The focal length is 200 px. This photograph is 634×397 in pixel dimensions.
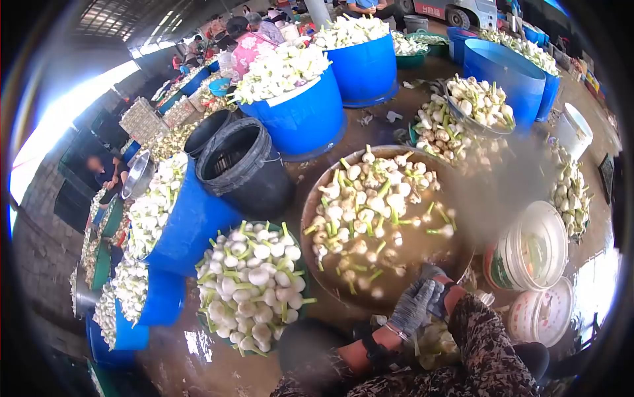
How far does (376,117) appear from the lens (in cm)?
114.5

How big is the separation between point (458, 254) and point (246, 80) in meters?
1.211

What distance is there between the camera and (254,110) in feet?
2.835

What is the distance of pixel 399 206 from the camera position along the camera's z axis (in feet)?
2.219

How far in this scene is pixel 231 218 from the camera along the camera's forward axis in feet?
2.867

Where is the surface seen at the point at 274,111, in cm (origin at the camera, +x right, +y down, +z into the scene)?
(-19.7, -41.3, 84.1)

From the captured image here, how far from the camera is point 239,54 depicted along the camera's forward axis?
39.81 inches

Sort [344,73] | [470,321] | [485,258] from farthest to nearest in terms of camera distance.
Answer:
1. [344,73]
2. [485,258]
3. [470,321]

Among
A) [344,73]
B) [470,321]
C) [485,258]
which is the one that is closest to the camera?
[470,321]

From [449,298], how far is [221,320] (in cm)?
73.7

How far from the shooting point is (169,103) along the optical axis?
8.076ft

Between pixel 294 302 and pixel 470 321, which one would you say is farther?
pixel 294 302

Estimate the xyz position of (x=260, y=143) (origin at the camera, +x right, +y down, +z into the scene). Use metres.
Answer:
(-0.218, -0.223, 0.728)

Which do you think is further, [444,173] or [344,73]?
[344,73]

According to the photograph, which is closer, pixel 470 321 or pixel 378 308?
pixel 470 321

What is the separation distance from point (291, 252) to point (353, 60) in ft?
3.352

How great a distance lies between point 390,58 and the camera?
0.983 metres

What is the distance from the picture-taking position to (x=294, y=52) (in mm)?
819

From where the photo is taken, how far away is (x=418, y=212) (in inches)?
26.90

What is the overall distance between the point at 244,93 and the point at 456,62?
195.3 cm

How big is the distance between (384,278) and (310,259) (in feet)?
0.835

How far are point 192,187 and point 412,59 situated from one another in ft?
6.335

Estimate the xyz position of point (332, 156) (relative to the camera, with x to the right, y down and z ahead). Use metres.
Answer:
(0.077, -0.261, 1.135)
